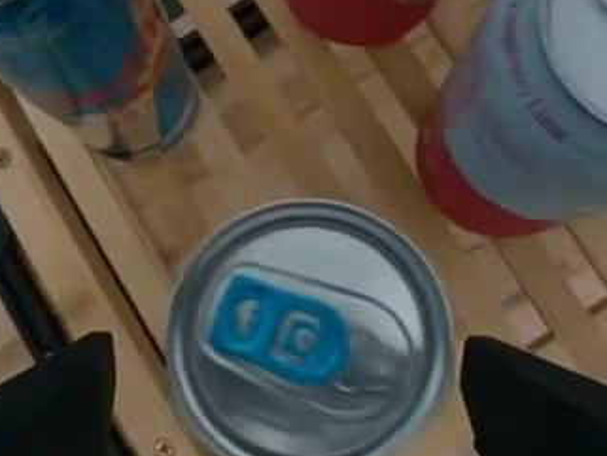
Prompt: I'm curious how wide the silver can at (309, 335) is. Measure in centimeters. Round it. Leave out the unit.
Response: 5

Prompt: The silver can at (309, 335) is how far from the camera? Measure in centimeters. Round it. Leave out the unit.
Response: 11

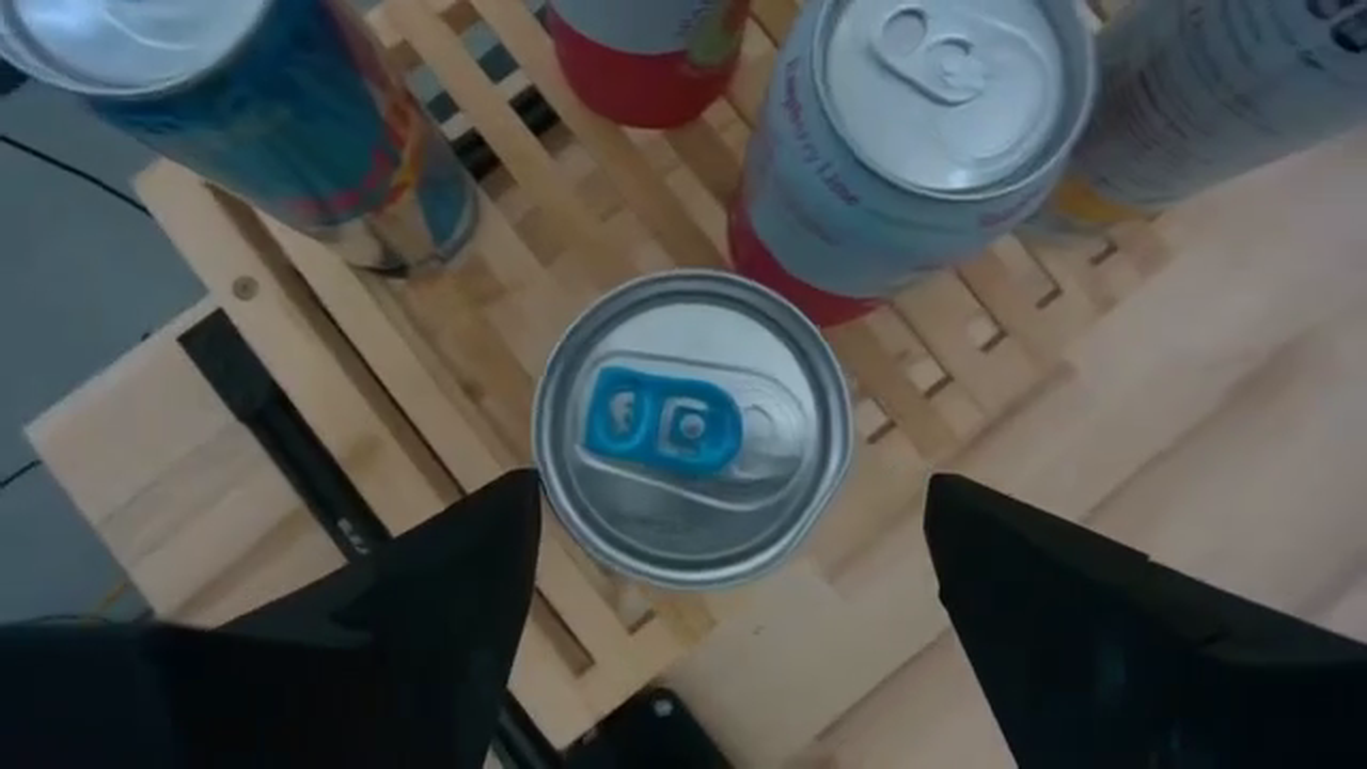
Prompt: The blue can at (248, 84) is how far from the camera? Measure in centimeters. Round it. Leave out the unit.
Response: 12

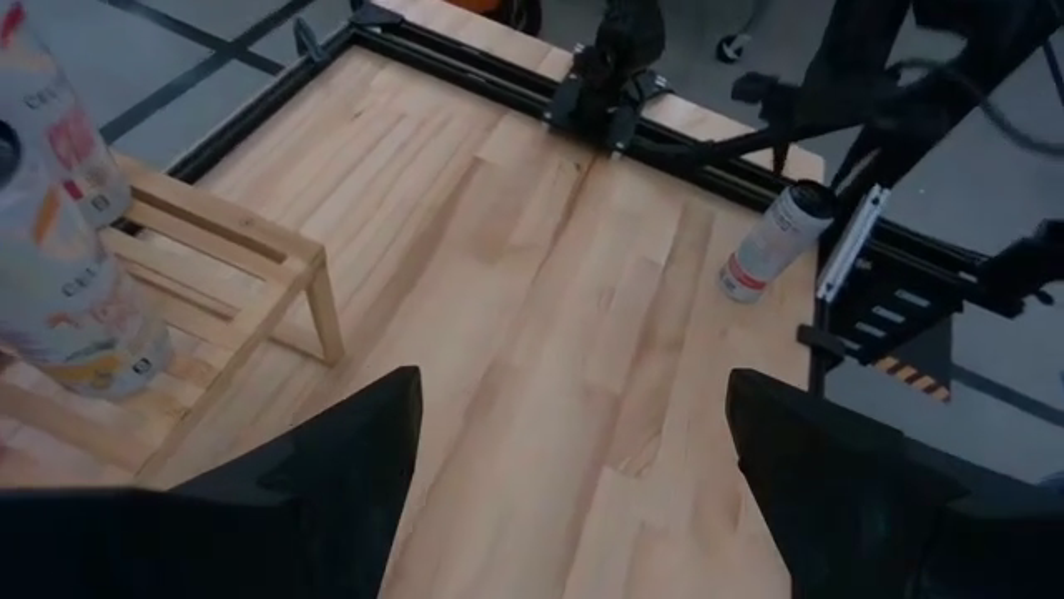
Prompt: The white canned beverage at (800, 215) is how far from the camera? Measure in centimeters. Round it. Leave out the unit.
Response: 54

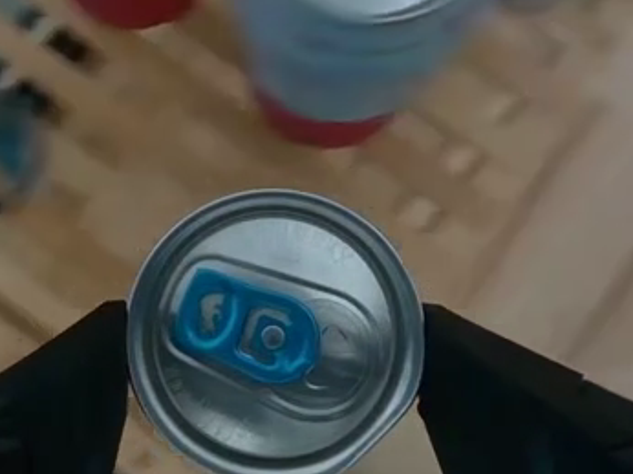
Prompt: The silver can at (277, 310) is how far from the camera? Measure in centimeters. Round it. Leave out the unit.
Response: 10

